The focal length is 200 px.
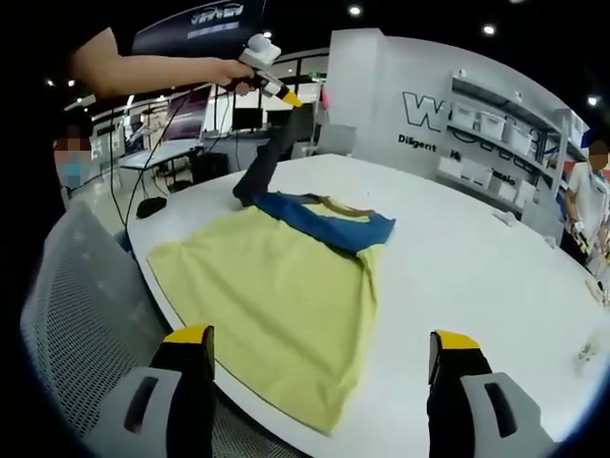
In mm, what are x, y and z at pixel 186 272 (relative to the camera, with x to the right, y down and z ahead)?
(-192, 50, 251)

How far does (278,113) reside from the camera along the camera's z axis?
3.27 meters

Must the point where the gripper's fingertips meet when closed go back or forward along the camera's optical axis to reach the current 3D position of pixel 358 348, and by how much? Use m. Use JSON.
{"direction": "forward", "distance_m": 0.055}

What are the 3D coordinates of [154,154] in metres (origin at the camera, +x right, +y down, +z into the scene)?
(-0.575, -0.301, 0.498)

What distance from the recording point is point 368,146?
250.6cm

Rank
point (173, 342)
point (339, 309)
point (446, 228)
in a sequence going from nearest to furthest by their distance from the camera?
point (173, 342) < point (339, 309) < point (446, 228)

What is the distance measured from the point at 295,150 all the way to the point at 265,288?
7.896 feet

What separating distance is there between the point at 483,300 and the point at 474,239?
25.2cm

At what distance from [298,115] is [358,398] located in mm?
485

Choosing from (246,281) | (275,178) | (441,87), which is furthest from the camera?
(441,87)

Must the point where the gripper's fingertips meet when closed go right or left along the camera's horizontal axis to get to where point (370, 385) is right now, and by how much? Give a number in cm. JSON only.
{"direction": "right", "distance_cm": 4.1}

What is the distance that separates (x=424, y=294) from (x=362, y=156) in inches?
105.30

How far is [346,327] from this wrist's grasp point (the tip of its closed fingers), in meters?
0.10

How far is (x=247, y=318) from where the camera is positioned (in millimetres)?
207

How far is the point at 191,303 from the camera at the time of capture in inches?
8.21

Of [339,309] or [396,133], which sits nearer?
[339,309]

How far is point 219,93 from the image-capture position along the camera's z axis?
408.4cm

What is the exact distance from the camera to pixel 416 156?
2.28 metres

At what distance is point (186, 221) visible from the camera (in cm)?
37.5

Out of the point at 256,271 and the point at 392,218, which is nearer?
the point at 256,271

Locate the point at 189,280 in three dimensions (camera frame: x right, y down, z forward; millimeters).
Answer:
(-180, 59, 241)

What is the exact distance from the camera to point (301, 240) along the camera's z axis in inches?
13.74

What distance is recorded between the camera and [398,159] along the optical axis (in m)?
2.41

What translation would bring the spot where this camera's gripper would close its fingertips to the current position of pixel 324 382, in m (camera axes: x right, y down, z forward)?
(-0.003, 0.078, 0.024)

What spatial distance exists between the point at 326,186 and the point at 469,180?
1954 millimetres

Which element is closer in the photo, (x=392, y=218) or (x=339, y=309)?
(x=339, y=309)

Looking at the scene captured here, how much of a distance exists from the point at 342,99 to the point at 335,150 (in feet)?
2.54
